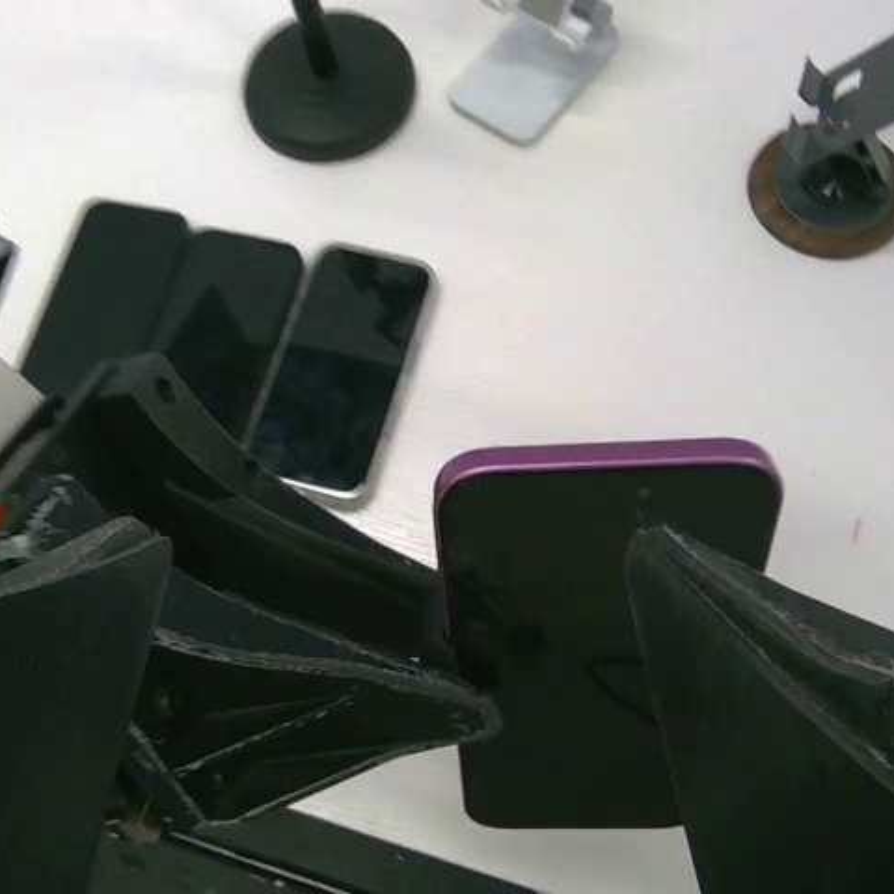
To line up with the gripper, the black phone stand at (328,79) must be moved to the right in this image.
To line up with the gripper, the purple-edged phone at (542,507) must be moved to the left in this image.
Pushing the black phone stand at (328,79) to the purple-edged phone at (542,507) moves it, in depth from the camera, closer
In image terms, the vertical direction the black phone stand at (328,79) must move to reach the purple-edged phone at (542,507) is down.
